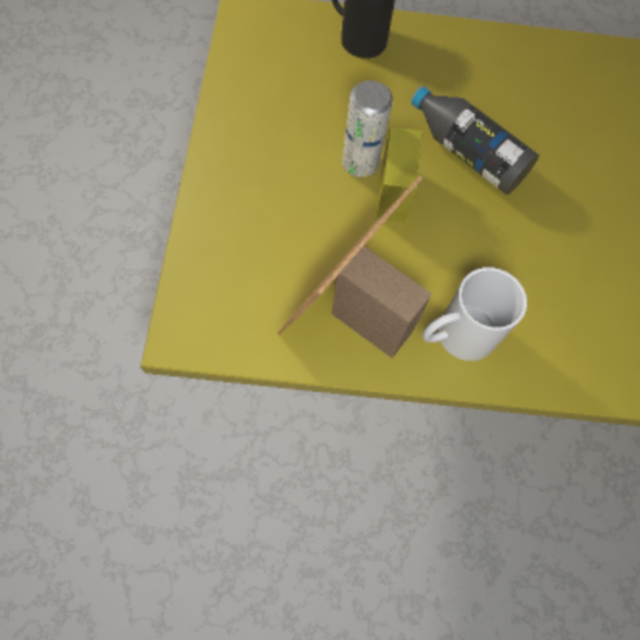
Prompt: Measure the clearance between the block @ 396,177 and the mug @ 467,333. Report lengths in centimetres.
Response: 14 centimetres

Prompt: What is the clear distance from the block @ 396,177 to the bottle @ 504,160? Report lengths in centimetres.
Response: 5 centimetres

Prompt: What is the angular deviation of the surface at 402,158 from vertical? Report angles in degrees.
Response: 90 degrees

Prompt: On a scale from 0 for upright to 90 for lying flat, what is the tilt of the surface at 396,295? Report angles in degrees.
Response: 90 degrees

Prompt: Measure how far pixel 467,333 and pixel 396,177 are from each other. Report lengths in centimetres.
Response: 22 centimetres

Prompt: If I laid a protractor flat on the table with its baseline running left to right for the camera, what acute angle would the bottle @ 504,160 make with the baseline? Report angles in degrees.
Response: 44 degrees

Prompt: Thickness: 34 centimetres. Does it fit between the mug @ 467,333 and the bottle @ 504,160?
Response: No

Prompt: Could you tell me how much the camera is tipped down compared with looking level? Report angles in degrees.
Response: 67 degrees

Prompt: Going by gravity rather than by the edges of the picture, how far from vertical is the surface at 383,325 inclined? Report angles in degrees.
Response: 0 degrees

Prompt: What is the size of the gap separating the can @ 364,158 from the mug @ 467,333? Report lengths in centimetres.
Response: 23 centimetres

